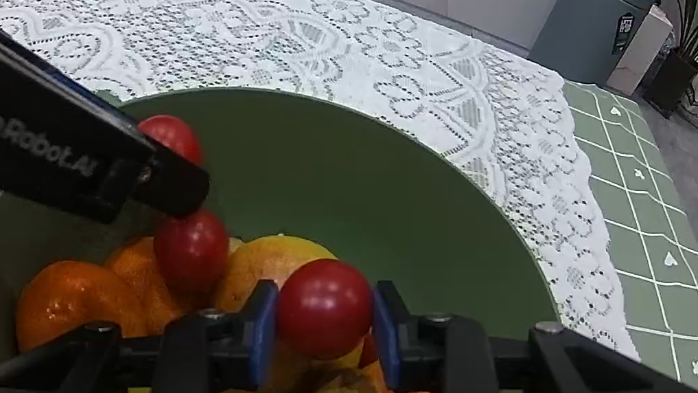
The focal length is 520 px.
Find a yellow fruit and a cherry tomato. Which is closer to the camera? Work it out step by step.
Yellow fruit: pixel (274, 258), depth ≈ 18.3 cm
Cherry tomato: pixel (324, 304), depth ≈ 13.0 cm
Compare the depths: 13.0 < 18.3
Closer: cherry tomato
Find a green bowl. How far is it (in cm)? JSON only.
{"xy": [294, 165], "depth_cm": 22.6}
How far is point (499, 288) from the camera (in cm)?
19.0
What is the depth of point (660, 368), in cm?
25.6
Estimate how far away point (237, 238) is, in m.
0.23
